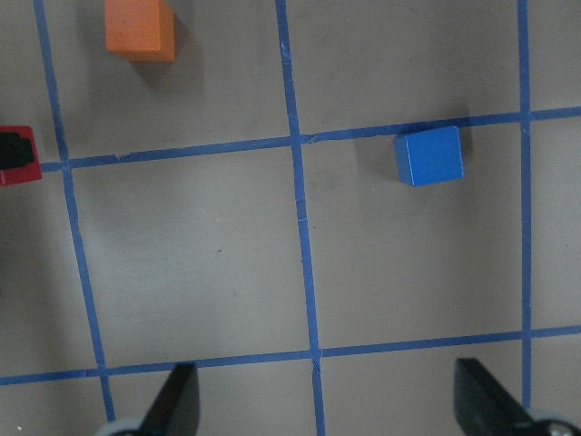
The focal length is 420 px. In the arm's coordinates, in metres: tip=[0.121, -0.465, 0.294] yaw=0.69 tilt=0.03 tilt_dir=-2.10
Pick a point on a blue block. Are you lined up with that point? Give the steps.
Blue block: pixel (428, 154)
Where the gripper would land: (311, 243)
Error right in the image: about 0.110 m
Error up in the image: about 0.091 m
Image right, in the arm's axes = (cos(yaw), sin(yaw)) = (cos(0.69), sin(0.69)) = (0.771, 0.637)
Image up, in the arm's axes = (-sin(yaw), cos(yaw)) = (-0.637, 0.771)
Move = error right * image right + error up * image up = 0.110 * (0.771, 0.637) + 0.091 * (-0.637, 0.771) = (0.027, 0.140) m
New position = tip + move = (0.121, -0.465) + (0.027, 0.140) = (0.148, -0.325) m
Distance to move = sqrt(0.027^2 + 0.140^2) = 0.143 m
Lined up (within 0.02 m)? 0.143 >= 0.02, so no
